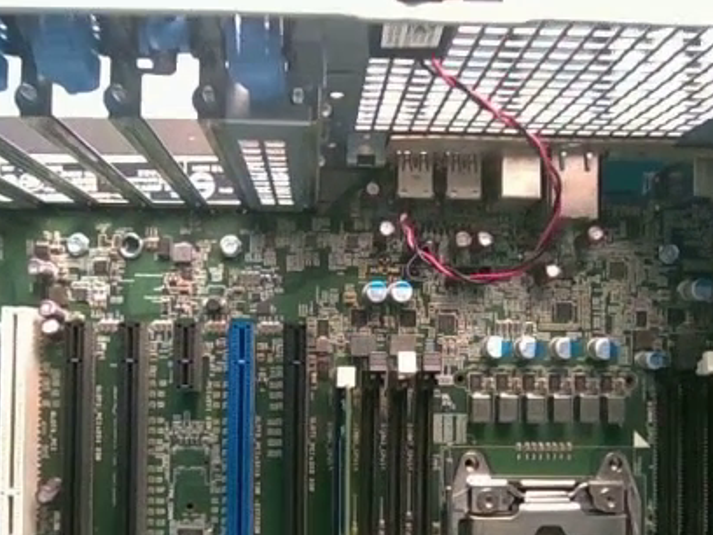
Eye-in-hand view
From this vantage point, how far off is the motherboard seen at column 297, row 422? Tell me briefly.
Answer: 252 millimetres, roughly.
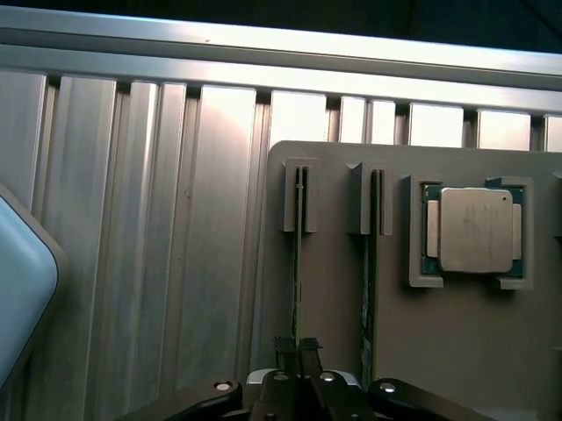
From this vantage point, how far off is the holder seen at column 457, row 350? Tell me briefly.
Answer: 180 millimetres, roughly.
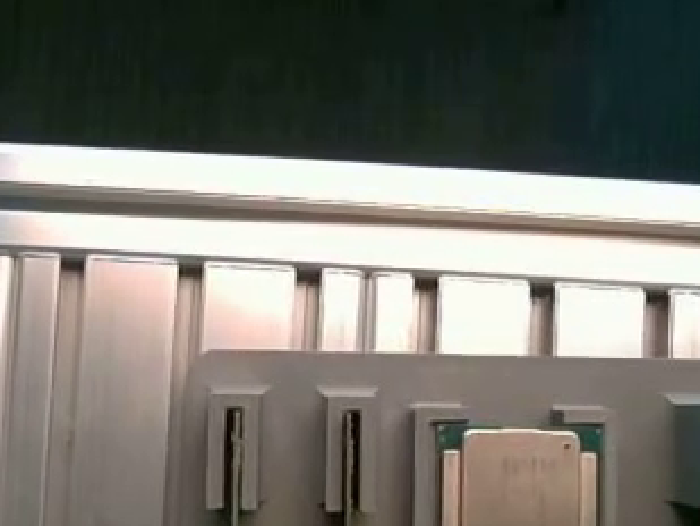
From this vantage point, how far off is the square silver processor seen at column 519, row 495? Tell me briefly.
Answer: 277 millimetres, roughly.
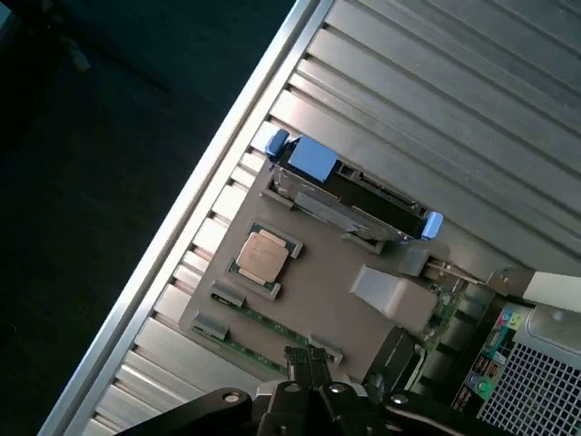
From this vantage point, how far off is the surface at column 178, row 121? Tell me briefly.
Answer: 1235 millimetres, roughly.
